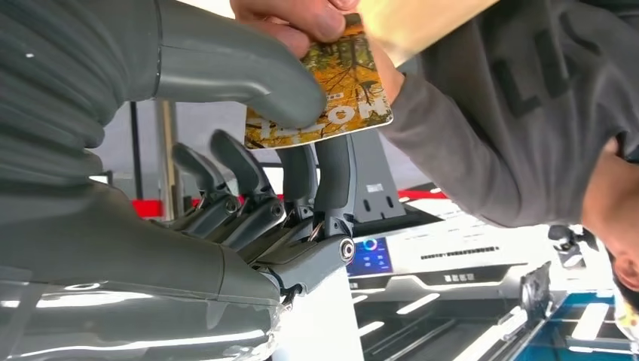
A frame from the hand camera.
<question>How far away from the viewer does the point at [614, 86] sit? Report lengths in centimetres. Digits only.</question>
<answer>35</answer>
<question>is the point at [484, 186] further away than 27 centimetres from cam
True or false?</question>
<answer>true</answer>
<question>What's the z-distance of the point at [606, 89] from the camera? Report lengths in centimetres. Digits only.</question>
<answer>36</answer>
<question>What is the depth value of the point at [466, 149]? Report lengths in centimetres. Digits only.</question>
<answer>37</answer>
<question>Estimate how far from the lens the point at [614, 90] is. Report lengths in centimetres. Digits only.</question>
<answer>36</answer>
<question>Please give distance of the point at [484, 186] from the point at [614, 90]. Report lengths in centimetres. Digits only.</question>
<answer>17</answer>
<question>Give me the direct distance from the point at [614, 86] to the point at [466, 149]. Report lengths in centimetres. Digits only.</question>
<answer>17</answer>
